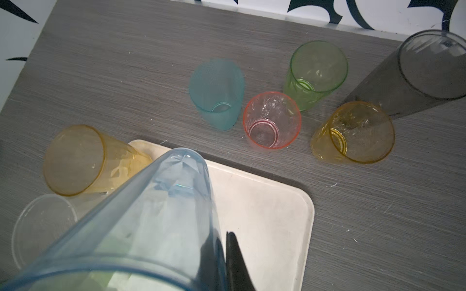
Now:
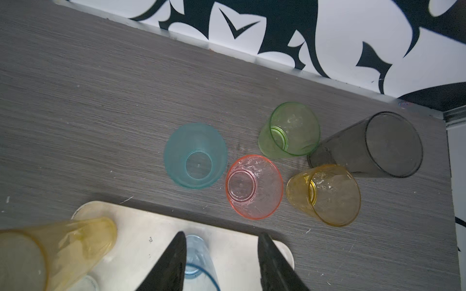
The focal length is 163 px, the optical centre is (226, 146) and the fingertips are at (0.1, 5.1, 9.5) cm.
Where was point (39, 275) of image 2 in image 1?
[93, 168]
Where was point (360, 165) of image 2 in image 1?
[396, 99]
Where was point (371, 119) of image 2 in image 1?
[407, 40]
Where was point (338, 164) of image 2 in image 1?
[369, 102]
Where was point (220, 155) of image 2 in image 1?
[237, 91]
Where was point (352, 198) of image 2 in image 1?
[386, 136]
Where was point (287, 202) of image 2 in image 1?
[311, 155]
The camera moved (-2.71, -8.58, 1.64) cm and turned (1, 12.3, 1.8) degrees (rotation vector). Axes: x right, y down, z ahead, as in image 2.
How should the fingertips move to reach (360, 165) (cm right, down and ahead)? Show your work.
Match in image 1: (396, 99)
Lens distortion: small
Without the rotation = (396, 99) rotated by (-1, -12.3, -1.8) degrees = (334, 106)
Disparity in y = 106 - 165 = -59 px
Pixels from centre = 106 - 146 = -40 px
Depth = (focal length * move down - pixels from centre * move ahead) / disparity = (163 * (-8.58) - (-40) * 1.64) / (-59) = (-1398.54 - (-65.6)) / (-59) = -1332.94 / (-59) = 22.6 cm
Right of the camera ≈ 18.6 cm
Down from the camera ≈ 2.4 cm
Offset = (right, down, depth) - fingertips = (18.6, 2.4, 22.6) - (0.1, 5.1, 9.5) = (18.5, -2.7, 13.1) cm
Between the fingers? no
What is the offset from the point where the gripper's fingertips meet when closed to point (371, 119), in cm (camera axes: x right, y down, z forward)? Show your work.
Match in image 1: (407, 40)
Lens distortion: small, but non-square pixels can throw off triangulation
Depth ≈ 21.6 cm
Right of the camera ≈ 19.2 cm
Down from the camera ≈ -3.4 cm
Offset = (right, down, depth) - fingertips = (19.2, -3.4, 21.6) - (0.1, 5.1, 9.5) = (19.1, -8.5, 12.1) cm
Between the fingers? no
